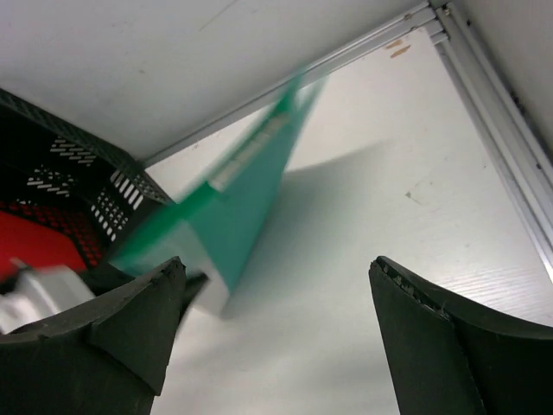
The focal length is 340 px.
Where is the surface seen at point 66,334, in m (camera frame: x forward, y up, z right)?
(0.068, -0.025, -0.043)

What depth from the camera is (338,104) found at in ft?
1.78

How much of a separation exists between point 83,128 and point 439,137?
2.127ft

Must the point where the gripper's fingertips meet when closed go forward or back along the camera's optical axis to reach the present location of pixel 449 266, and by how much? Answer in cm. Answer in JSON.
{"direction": "forward", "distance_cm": 25.4}

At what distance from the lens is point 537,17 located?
35.0 cm

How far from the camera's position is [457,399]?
0.08 meters

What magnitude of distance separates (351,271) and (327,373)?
0.13 metres

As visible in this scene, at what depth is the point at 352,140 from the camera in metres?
0.51

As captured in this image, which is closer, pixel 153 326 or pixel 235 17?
pixel 153 326

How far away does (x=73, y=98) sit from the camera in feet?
2.00

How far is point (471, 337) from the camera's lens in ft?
0.23

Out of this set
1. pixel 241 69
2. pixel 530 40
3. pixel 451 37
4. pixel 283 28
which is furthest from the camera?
pixel 241 69

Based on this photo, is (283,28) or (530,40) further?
(283,28)

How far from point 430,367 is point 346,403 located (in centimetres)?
38.1

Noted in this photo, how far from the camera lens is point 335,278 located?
464mm

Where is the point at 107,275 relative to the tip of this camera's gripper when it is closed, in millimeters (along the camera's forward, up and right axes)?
(117, -28, -134)

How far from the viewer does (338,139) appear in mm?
524

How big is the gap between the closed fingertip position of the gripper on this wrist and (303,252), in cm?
35.3

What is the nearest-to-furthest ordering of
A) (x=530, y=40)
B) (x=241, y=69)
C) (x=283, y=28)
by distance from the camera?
(x=530, y=40)
(x=283, y=28)
(x=241, y=69)

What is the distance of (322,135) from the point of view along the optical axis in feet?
1.77

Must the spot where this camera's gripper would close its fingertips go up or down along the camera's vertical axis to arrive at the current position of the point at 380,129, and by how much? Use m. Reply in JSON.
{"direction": "up", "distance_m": 0.141}

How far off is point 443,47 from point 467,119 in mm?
128

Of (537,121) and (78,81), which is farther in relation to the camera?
(78,81)

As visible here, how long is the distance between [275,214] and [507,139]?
0.33 m

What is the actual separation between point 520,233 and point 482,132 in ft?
0.45

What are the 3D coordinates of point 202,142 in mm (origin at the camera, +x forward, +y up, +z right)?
(662, 132, -152)

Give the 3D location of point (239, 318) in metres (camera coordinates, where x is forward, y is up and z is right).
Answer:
(0.515, -0.165, -0.062)
